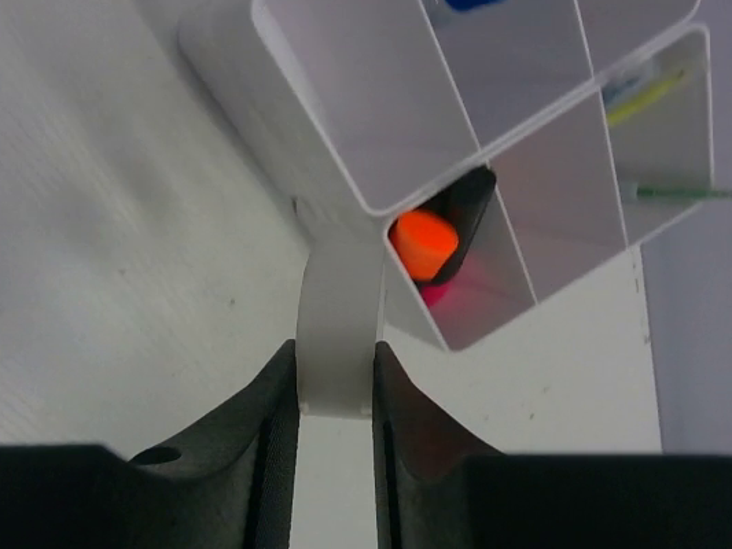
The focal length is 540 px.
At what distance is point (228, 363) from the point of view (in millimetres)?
271

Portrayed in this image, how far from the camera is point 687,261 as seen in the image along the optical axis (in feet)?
1.83

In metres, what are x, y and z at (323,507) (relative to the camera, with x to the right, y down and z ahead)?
(-0.027, 0.149, 0.335)

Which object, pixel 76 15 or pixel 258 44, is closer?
pixel 258 44

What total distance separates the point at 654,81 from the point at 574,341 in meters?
0.30

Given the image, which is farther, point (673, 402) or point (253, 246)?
point (673, 402)

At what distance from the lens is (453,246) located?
0.722 ft

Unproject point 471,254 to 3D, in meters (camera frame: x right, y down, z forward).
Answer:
(0.055, -0.010, 0.279)

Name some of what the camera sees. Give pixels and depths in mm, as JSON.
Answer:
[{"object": "orange highlighter", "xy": [425, 242], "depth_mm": 218}, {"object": "tray", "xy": [236, 84], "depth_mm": 213}]

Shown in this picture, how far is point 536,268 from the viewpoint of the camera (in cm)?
29.1

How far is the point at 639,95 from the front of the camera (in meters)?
0.25

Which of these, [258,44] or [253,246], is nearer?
[258,44]

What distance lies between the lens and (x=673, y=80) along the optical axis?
240mm

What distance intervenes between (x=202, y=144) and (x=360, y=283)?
13.9cm

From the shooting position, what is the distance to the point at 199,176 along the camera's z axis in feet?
0.79

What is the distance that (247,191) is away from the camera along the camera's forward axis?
0.848ft

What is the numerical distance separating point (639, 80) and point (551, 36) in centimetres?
5.5

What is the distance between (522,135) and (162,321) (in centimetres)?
17.7
